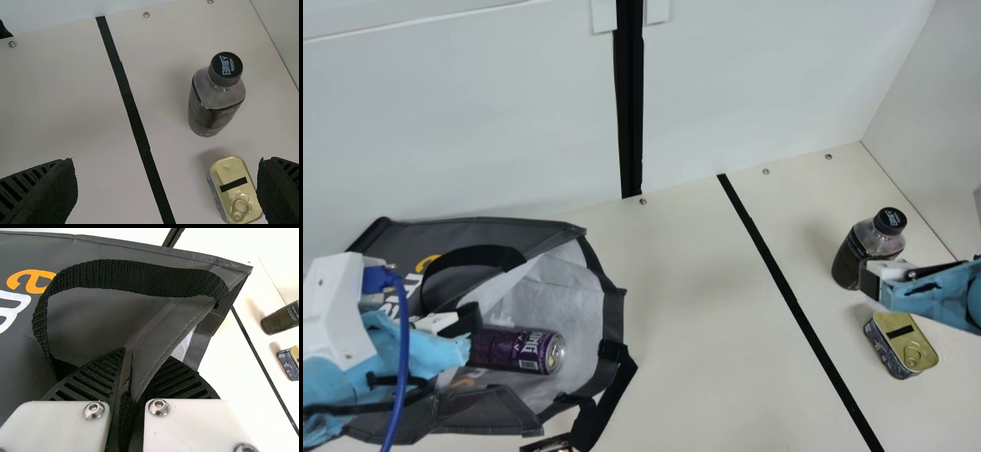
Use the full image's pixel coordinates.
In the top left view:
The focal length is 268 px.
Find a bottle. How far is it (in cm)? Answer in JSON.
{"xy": [213, 106], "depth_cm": 34.9}
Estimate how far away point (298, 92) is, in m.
0.508
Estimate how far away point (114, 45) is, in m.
0.506
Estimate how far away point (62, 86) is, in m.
0.470
